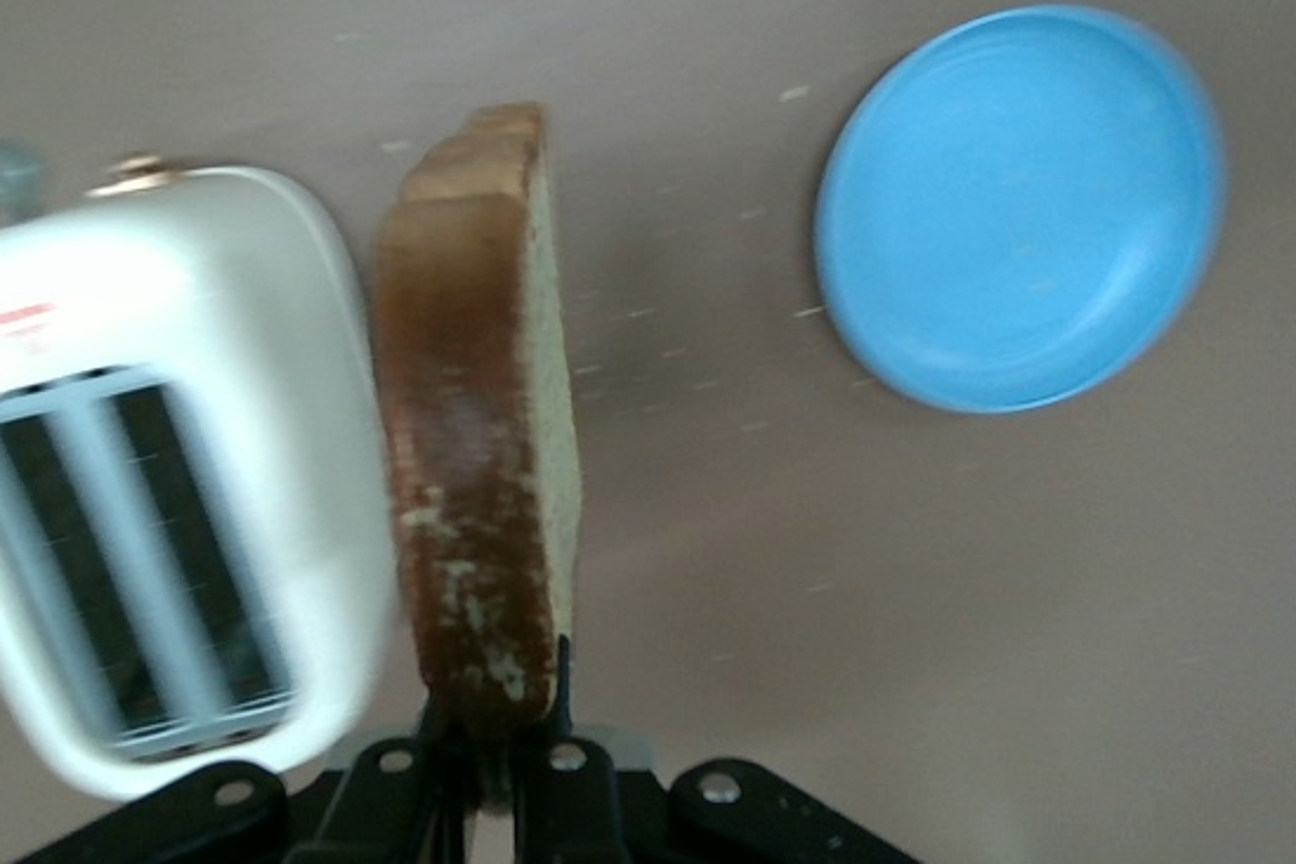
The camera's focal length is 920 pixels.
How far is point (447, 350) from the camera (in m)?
0.11
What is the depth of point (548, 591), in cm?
11.8
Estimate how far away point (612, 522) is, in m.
0.51
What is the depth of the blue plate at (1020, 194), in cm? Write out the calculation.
Actual size: about 20.7 cm
Edges: (816, 242), (1224, 175)
Size in pixels = sqrt((1224 - 816)^2 + (242 - 175)^2) = 413 px
Depth = focal length * actual size / size in pixels = 920 * 20.7 / 413 = 46.1 cm
